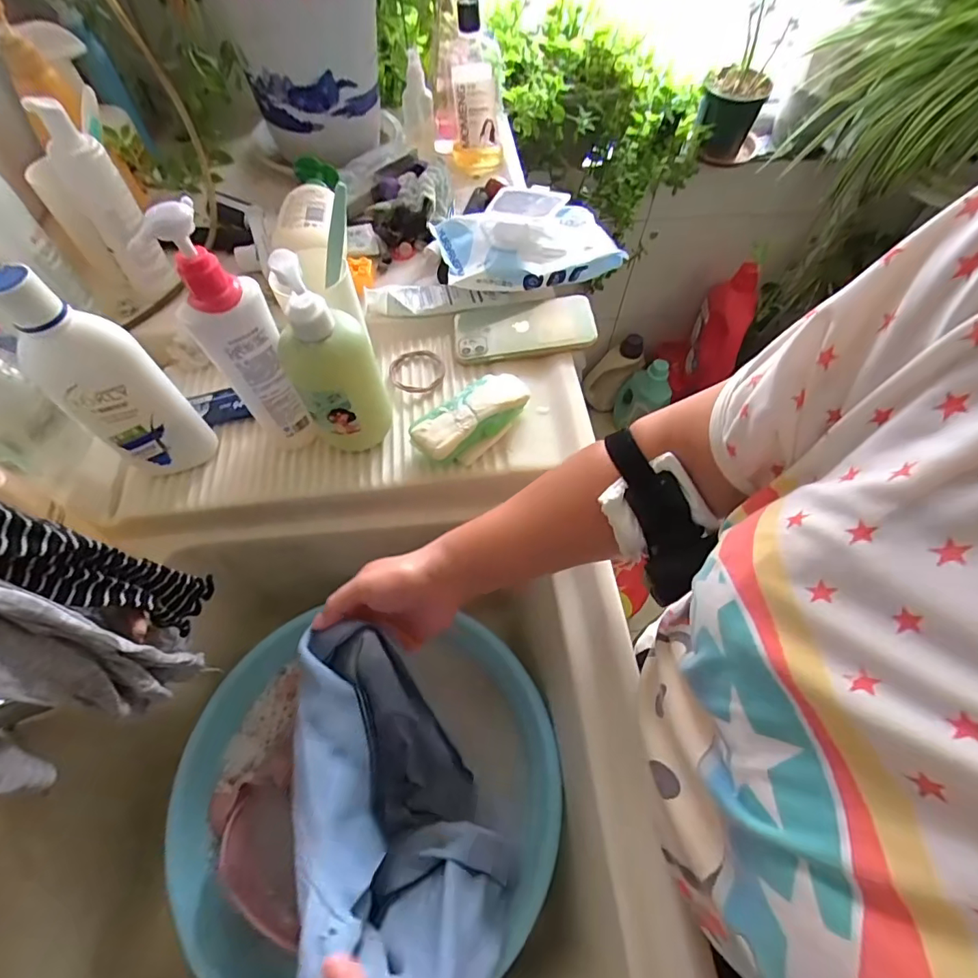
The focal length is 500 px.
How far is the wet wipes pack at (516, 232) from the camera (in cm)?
56.8
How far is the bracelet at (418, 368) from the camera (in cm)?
52.4
